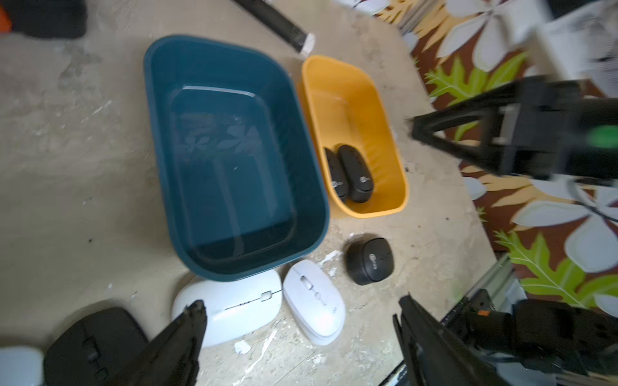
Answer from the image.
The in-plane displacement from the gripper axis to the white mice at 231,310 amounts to 7.3cm left and 10.4cm down.
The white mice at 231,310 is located 14.7cm from the end effector's fingertips.
